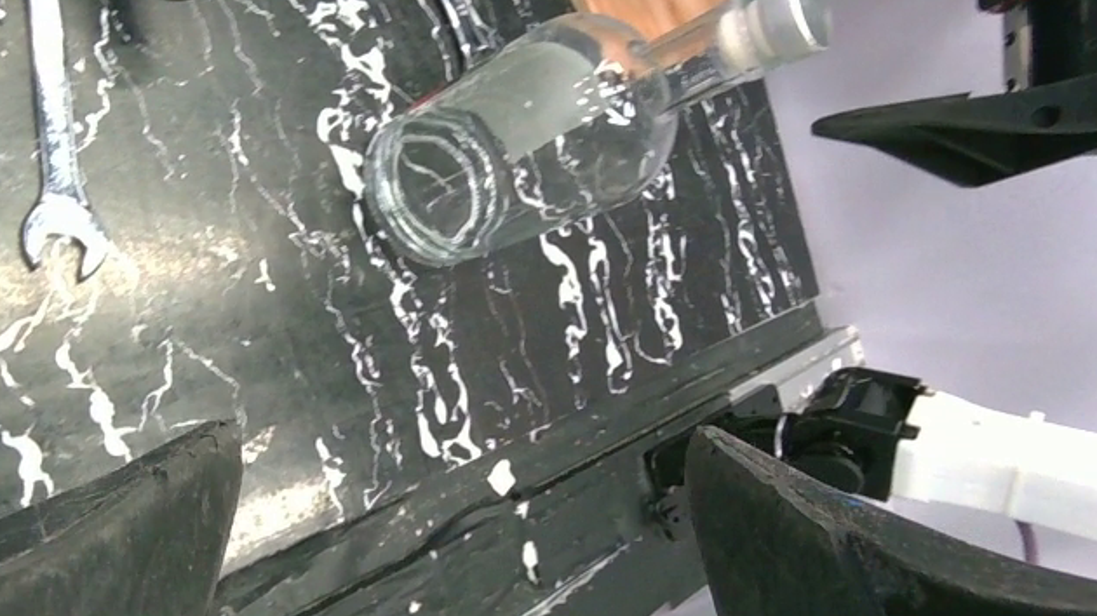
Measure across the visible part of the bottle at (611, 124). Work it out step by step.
Physical size ≈ 8.4 cm
Opposite edges: (546, 22), (647, 181)
Size in pixels = √((647 - 546)² + (181 - 22)²) = 188 px
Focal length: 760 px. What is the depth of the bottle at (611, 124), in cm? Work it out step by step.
Distance = focal length × physical size / size in pixels = 760 × 8.4 / 188 = 34.0 cm
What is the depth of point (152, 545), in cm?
11.0
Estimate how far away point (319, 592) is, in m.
0.38
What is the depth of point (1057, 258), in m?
0.65
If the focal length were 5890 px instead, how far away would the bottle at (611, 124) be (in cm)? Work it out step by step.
Distance = focal length × physical size / size in pixels = 5890 × 8.4 / 188 = 263.2 cm
